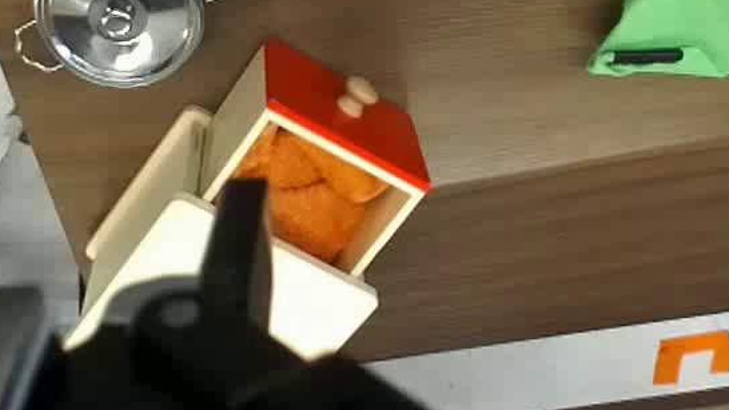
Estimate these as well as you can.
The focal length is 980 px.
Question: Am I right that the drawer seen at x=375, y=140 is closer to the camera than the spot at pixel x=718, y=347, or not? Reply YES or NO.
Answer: YES

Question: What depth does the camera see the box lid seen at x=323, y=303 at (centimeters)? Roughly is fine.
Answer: about 63 centimeters

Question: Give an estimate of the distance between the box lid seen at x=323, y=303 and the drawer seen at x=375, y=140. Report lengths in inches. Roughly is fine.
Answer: about 4 inches

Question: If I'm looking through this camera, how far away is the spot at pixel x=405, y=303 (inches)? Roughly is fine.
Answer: about 31 inches

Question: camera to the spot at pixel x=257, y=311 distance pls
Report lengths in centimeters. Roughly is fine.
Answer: about 13 centimeters

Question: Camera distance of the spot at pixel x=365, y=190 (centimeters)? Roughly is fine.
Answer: about 65 centimeters

